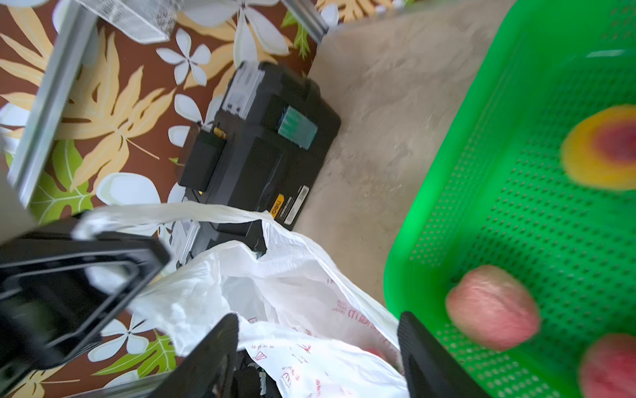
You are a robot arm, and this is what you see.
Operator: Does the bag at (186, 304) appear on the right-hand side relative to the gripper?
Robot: no
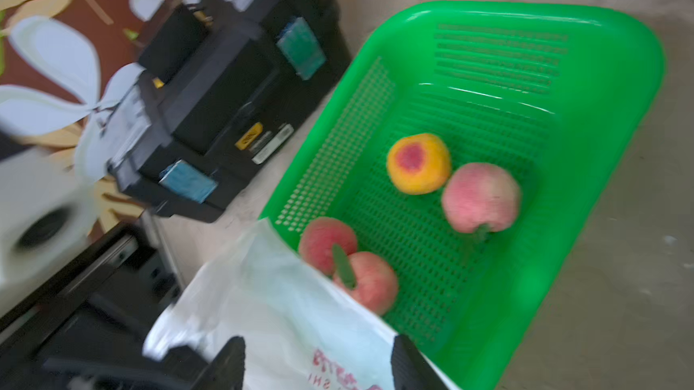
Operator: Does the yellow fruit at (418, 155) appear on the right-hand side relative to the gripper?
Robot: yes
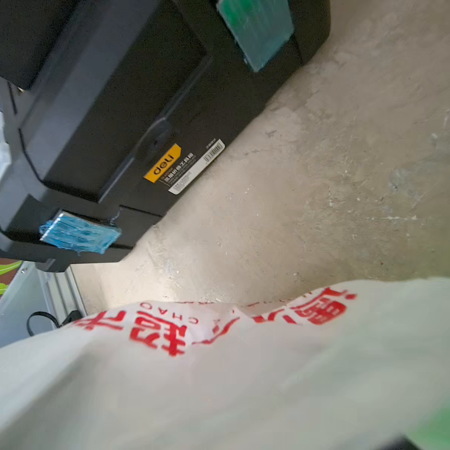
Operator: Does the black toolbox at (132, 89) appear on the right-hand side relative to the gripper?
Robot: no
